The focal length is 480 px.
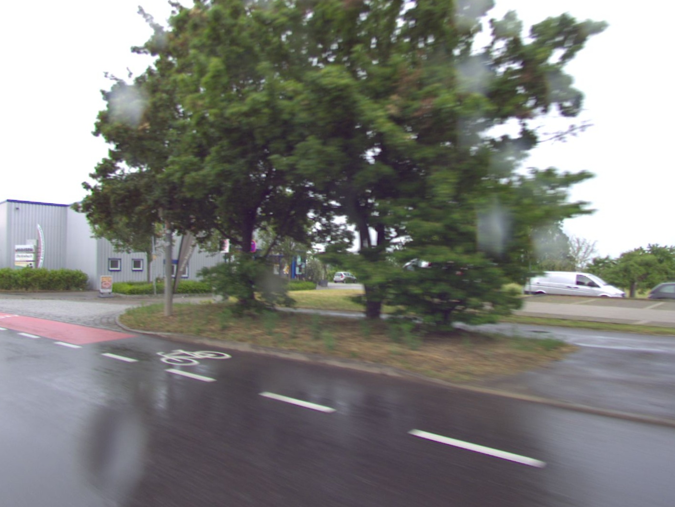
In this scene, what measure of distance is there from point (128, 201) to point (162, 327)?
3471mm

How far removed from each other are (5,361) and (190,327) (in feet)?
97.6

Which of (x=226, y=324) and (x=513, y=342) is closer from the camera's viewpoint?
(x=513, y=342)

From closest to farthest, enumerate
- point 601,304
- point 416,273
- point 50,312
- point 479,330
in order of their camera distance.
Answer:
point 416,273 → point 479,330 → point 50,312 → point 601,304

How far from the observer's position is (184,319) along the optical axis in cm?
1100

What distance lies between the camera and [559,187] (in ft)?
24.7

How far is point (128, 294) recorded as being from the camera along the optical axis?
2606 cm

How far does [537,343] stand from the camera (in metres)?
8.11

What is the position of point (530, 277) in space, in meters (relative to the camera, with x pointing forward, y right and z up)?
(8.22, 3.27, -0.39)

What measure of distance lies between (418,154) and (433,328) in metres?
3.10

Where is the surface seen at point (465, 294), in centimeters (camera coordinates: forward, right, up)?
(849, 225, -71)

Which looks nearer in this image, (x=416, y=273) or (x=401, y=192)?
(x=416, y=273)

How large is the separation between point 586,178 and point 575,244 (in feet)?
3.89

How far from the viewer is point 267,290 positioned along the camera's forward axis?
10.5 m

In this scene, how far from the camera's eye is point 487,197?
292 inches

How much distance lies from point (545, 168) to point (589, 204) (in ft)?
3.28

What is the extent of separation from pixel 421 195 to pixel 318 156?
2381 millimetres

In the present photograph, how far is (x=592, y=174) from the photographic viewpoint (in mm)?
7942

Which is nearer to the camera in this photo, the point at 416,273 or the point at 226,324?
the point at 416,273

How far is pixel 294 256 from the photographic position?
35.4m

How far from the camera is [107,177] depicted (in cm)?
1220

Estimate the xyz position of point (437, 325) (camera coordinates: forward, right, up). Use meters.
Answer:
(7.89, 1.63, -1.15)

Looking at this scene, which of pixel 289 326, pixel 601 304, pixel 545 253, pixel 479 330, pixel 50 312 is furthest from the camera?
pixel 601 304
